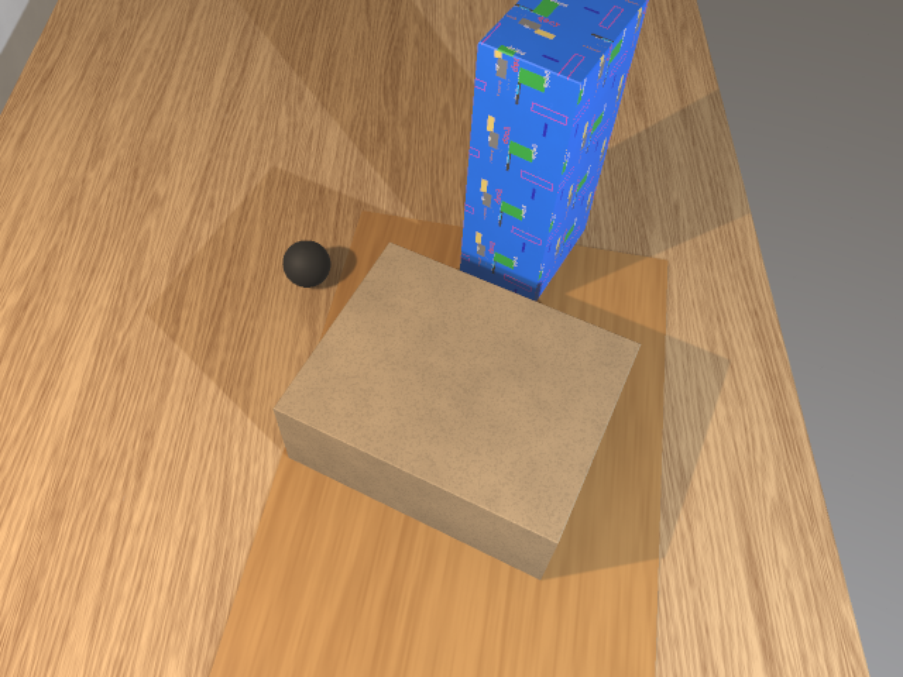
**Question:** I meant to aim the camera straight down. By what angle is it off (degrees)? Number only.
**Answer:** 33

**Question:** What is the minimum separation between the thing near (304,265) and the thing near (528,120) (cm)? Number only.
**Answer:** 11.0

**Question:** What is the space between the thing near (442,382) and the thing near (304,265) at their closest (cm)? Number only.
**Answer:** 5.5

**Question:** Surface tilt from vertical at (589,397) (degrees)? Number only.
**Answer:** 90

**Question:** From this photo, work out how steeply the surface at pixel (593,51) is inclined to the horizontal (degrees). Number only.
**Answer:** 1

